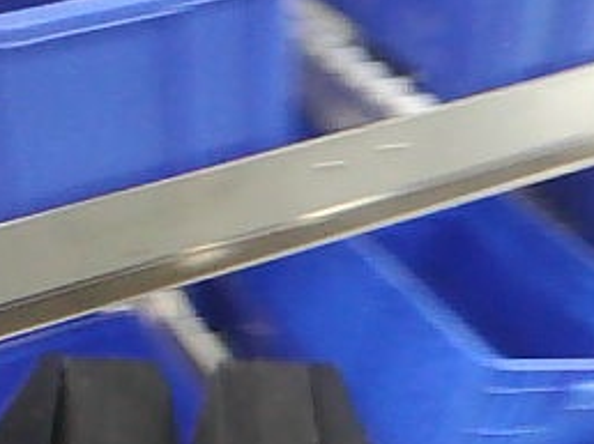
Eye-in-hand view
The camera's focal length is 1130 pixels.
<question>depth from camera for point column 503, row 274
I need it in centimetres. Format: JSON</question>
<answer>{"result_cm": 134.5}</answer>
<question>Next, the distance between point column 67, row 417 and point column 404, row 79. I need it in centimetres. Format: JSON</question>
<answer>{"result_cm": 92.7}</answer>
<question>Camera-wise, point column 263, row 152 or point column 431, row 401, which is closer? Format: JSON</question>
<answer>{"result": "point column 263, row 152"}</answer>
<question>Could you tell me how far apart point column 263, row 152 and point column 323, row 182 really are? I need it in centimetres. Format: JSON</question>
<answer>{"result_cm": 6.3}</answer>
